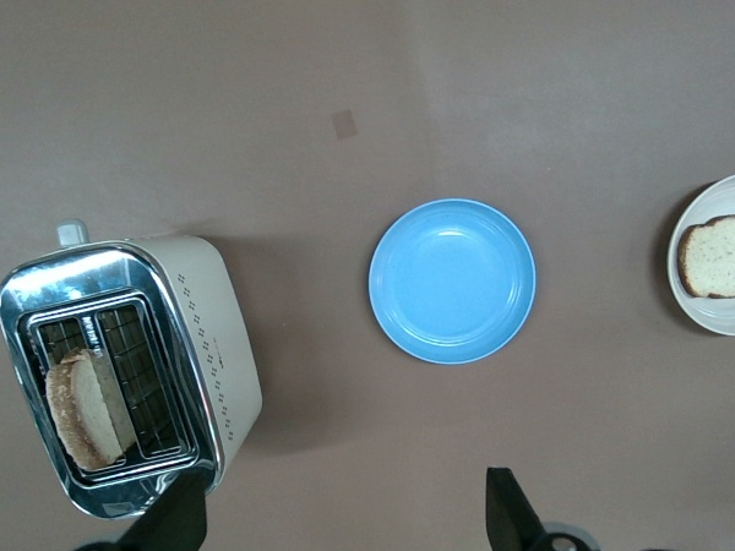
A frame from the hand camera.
Input: If the right side of the image is trimmed away right up to the gripper, is the toaster removed?
Output: No.
Input: Which half of the picture (left or right) would you mask so that the toaster stays visible?
Output: Right.
